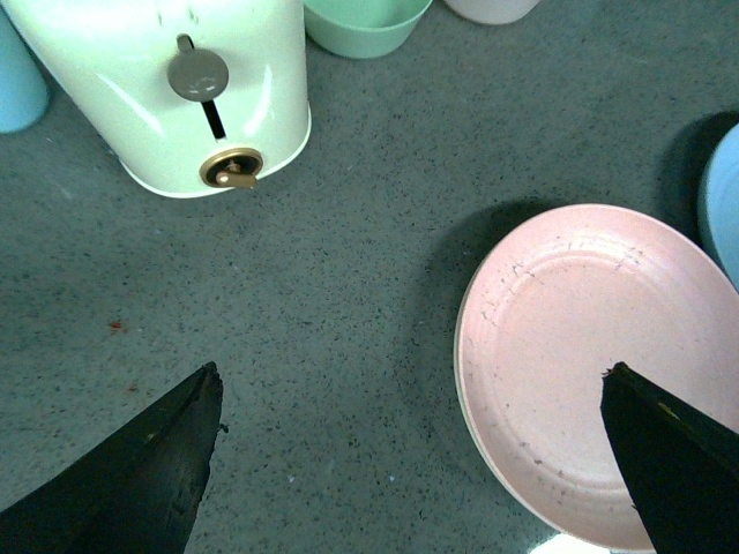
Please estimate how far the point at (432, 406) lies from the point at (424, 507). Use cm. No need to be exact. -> 6 centimetres
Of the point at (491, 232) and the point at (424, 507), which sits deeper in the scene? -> The point at (491, 232)
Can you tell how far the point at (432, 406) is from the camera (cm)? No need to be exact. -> 31 centimetres
